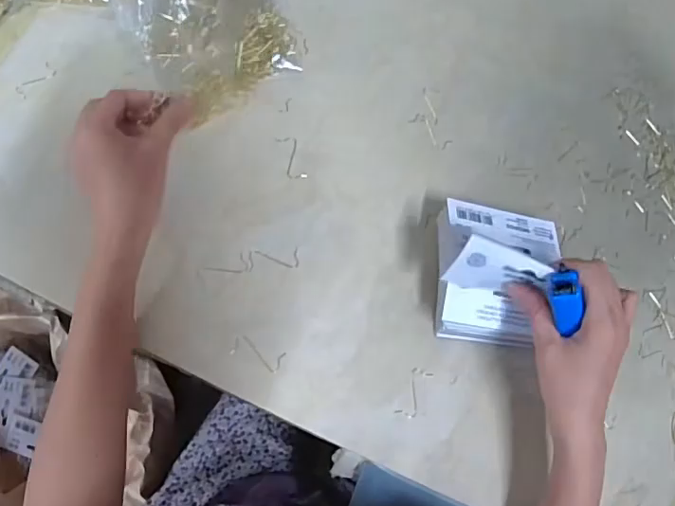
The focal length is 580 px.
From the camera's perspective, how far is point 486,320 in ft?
1.403

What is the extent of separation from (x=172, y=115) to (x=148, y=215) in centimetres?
8.2

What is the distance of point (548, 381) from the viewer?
373mm

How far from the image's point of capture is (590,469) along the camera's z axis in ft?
1.190

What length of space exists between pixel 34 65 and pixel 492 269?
0.406 metres

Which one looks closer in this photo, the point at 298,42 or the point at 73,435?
the point at 73,435

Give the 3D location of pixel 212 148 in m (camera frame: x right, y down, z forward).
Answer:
(-0.097, -0.084, 0.452)

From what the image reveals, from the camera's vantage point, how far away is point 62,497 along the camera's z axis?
29.6 cm

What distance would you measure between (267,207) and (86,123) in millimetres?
151

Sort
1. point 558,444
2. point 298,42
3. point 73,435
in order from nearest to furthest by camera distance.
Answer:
1. point 73,435
2. point 558,444
3. point 298,42

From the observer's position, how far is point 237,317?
42.0cm

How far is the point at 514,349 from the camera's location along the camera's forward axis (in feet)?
1.496

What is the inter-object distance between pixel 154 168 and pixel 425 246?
21.9 cm

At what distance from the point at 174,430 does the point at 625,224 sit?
21.31 inches

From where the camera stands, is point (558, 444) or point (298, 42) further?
point (298, 42)

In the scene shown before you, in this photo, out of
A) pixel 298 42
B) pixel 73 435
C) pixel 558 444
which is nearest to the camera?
pixel 73 435

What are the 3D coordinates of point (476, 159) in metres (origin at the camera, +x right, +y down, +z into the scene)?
(0.125, -0.083, 0.501)

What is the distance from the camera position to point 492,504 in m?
0.424

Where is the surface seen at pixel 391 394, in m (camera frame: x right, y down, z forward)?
(0.043, 0.105, 0.429)

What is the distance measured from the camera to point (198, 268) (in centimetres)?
42.4

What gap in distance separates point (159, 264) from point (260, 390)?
0.120 metres

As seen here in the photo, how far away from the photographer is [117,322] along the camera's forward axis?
1.145ft
